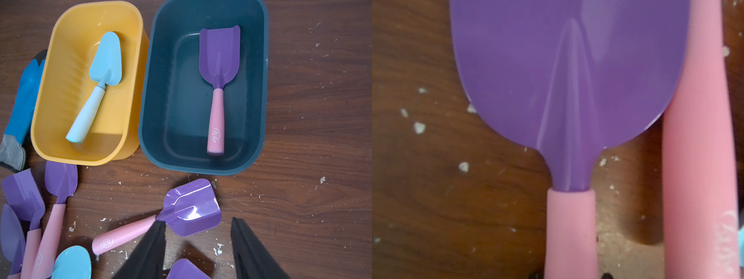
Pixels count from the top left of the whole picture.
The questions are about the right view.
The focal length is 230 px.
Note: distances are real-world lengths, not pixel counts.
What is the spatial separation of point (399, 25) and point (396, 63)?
0.011 meters

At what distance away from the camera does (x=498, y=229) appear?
8.8 centimetres

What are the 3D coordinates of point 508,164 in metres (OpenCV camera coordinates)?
(-0.018, 0.009, 0.085)

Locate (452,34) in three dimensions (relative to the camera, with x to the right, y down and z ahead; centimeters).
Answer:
(-3.3, -3.0, 7.3)

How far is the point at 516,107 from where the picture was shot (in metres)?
0.080

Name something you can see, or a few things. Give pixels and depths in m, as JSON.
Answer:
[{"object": "purple shovel", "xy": [566, 51], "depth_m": 0.079}]

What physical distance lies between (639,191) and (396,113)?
95 millimetres

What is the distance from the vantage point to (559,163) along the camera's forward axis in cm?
8.1

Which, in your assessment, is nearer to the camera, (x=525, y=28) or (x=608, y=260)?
(x=525, y=28)

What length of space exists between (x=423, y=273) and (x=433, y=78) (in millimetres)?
66

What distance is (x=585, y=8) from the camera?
0.079 m

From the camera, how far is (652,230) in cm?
10.4

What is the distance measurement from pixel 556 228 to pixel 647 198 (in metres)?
0.046

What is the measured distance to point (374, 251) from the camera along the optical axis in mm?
81

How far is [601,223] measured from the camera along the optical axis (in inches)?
3.81

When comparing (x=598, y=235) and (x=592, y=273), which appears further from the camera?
(x=598, y=235)

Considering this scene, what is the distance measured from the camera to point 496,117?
0.079 m
